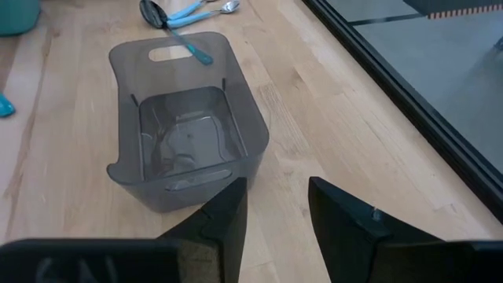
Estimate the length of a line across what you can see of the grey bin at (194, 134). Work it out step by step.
True span ≈ 14.7 cm
Edges: (118, 130), (259, 112)
Span in pixels = √((259 − 118)² + (130 − 112)²) = 142 px
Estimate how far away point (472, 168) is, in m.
0.297
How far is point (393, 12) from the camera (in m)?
2.304
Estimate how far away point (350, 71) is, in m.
0.417
